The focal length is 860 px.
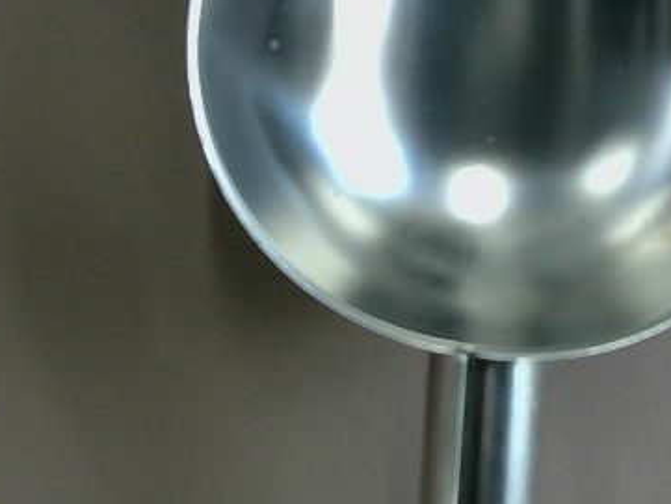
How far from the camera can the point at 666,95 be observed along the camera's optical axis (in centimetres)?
14.0

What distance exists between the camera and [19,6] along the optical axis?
0.170 metres

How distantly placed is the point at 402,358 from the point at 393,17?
69 mm

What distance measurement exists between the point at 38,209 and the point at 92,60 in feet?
0.104

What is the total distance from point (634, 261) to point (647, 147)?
0.020 m

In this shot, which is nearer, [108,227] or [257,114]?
[257,114]

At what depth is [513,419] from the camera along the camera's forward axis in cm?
14.2

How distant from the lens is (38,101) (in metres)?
0.173

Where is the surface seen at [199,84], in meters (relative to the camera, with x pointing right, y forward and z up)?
(-0.021, 0.136, 0.026)

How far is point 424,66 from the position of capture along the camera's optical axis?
0.508ft

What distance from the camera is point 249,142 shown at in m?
0.141

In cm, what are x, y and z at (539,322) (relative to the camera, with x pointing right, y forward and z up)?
(3.3, 13.7, -1.1)

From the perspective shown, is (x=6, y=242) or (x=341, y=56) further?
(x=6, y=242)

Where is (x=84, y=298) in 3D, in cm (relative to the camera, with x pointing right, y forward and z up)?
(-5.1, 17.9, -0.9)

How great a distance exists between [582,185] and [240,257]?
6.9cm

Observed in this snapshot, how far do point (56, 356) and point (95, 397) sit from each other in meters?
0.012

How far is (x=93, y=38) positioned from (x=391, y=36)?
0.196 ft

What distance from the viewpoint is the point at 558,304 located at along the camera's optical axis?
0.457ft

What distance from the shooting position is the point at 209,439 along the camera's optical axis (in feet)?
0.598

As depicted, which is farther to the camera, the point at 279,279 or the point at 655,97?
the point at 279,279

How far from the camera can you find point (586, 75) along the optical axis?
145 millimetres
